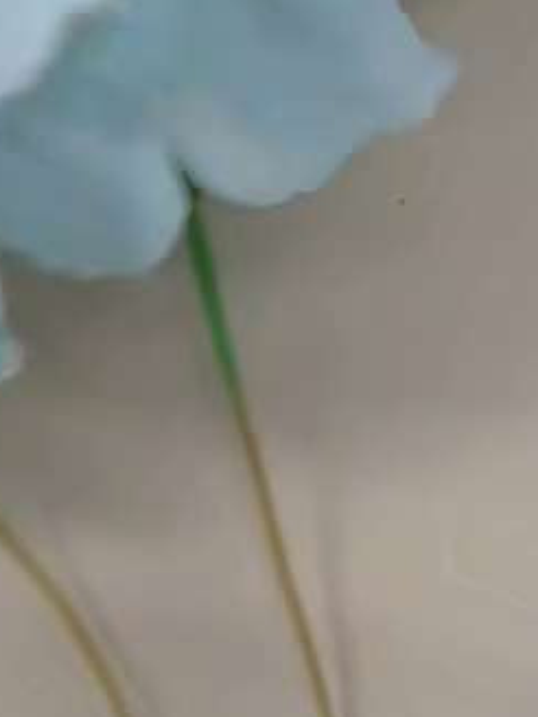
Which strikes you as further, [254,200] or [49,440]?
[49,440]

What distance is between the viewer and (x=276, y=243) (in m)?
0.191

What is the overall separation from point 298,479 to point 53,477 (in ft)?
0.243

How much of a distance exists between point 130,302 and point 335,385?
0.178 feet

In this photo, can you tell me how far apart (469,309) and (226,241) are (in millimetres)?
55

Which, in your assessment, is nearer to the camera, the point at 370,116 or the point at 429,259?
the point at 370,116

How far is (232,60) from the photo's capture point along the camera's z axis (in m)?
0.094

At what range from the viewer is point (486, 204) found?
0.173 meters

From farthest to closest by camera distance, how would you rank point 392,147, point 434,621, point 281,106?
point 434,621
point 392,147
point 281,106

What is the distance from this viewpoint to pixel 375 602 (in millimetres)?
212

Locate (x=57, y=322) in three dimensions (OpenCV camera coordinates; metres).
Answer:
(-0.054, -0.009, 0.220)

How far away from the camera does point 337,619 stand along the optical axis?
0.716ft

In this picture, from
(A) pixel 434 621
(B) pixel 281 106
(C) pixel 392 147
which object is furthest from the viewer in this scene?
(A) pixel 434 621

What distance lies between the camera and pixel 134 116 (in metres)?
0.097

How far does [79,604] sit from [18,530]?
29 mm

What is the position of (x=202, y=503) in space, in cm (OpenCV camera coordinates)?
(-1.7, 3.8, 22.2)

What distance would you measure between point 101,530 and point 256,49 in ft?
0.566

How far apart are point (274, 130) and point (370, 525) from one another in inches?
5.04

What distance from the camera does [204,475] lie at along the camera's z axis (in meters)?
0.219

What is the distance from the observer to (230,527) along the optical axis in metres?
0.222

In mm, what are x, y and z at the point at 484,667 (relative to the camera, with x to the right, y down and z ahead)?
(53, 76, 207)

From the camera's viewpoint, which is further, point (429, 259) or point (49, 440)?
point (49, 440)

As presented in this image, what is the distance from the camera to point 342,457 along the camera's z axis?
0.665ft
